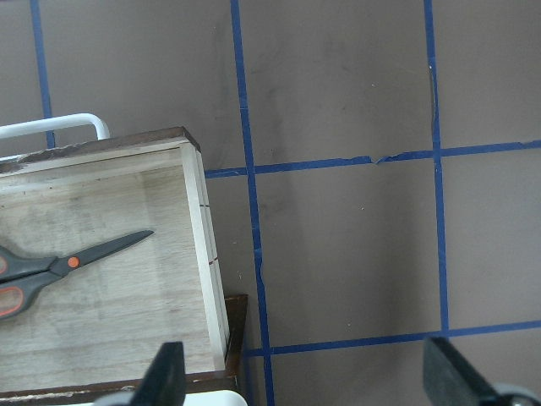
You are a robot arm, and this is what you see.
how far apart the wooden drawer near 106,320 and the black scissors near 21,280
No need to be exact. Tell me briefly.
Roughly 89 millimeters in a straight line.
